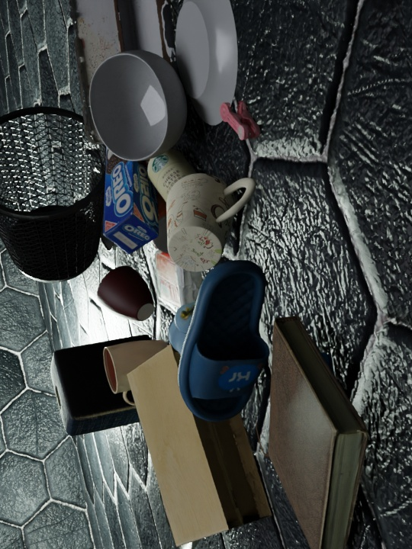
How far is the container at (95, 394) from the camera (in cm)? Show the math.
Edge pixels: (100, 342), (100, 430)
Real size ≈ 16.0 cm
Size in the image = 430 - 342 = 88 px
Focal length ≈ 700 px
Distance from the camera = focal length × real size / size in the image = 700 × 16.0 / 88 = 127.3 cm
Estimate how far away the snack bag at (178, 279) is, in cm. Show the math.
Edge pixels: (167, 253), (167, 306)
Real size ≈ 7.7 cm
Size in the image = 306 - 253 = 53 px
Distance from the camera = focal length × real size / size in the image = 700 × 7.7 / 53 = 101.7 cm
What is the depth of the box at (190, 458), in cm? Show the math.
Edge pixels: (166, 347), (224, 531)
Real size ≈ 26.1 cm
Size in the image = √((224 - 166)² + (531 - 347)²) = 193 px
Distance from the camera = focal length × real size / size in the image = 700 × 26.1 / 193 = 94.7 cm
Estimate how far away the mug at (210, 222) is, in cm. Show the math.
Edge pixels: (204, 173), (204, 271)
Real size ≈ 10.8 cm
Size in the image = 271 - 173 = 98 px
Distance from the camera = focal length × real size / size in the image = 700 × 10.8 / 98 = 77.1 cm
